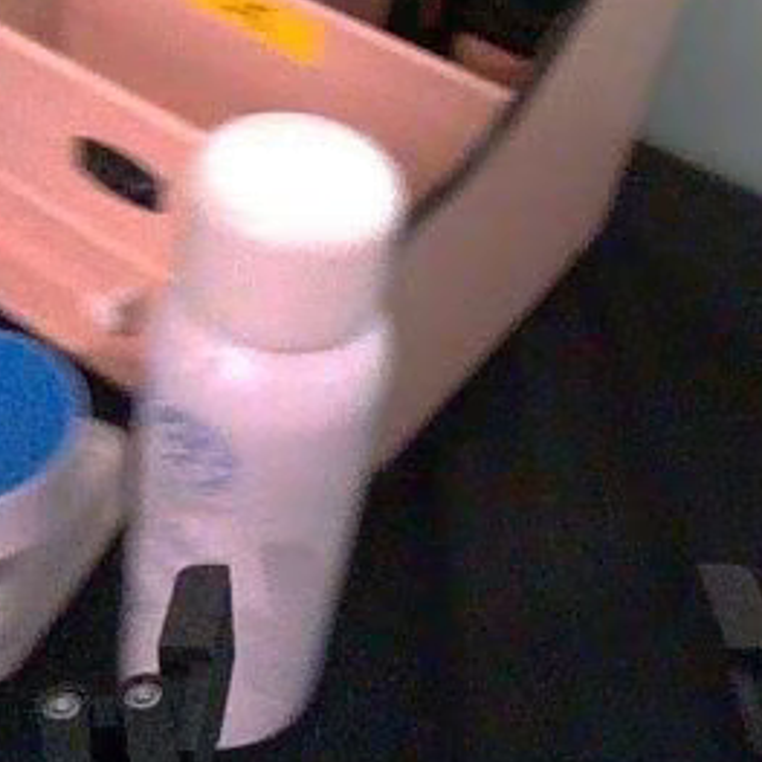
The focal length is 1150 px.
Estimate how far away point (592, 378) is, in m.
0.373
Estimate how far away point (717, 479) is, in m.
0.347
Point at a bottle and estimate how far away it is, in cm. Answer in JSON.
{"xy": [259, 412], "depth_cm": 18.8}
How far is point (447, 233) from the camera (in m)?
0.281
